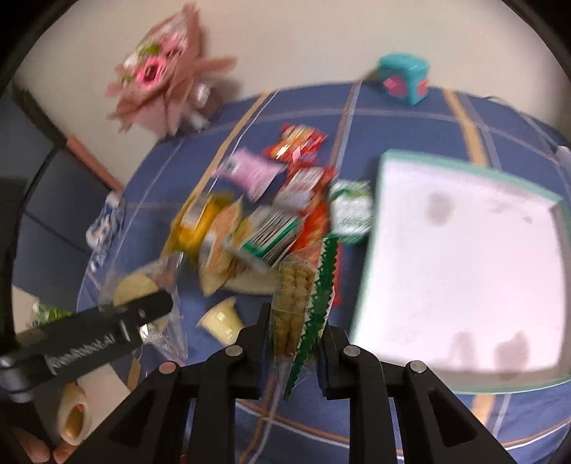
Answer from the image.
- the surface at <231, 287>-the surface at <369, 376> closer to camera: The surface at <369, 376>
- the surface at <412, 217> vs the surface at <132, 248> farther: The surface at <132, 248>
- range delta the surface at <193, 159> minus the surface at <323, 309>: 32.7 cm
- line length the surface at <412, 217> to the surface at <231, 287>: 20.6 cm
- estimated 3D distance, the surface at <369, 376> to the surface at <193, 159>: 48.4 cm
- depth of the surface at <227, 390>: 5.7 cm
